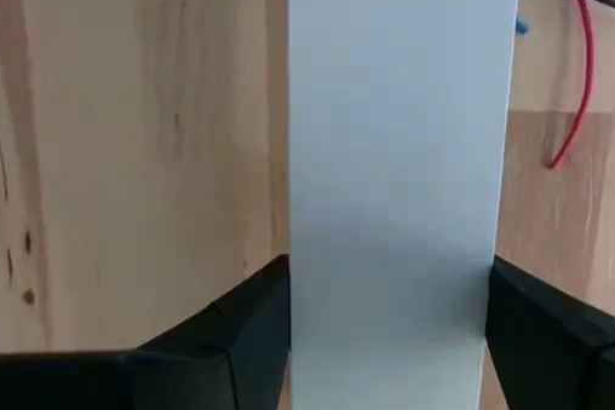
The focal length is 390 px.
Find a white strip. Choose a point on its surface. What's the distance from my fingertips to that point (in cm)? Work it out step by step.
Where the fingertips would meet: at (388, 274), depth ≈ 10.9 cm
White strip: at (402, 48), depth ≈ 8.0 cm
Forward = object depth − fingertip depth = 8.0 − 10.9 = -2.9 cm
Right of the fingertips ≈ 0.0 cm
Down from the fingertips ≈ -5.1 cm
Distance = √(forward² + right² + down²) = √((-2.9)² + 0.0² + (-5.1)²) = 5.9 cm
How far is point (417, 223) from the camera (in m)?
0.09
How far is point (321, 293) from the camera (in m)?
0.09
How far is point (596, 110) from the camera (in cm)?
14.6
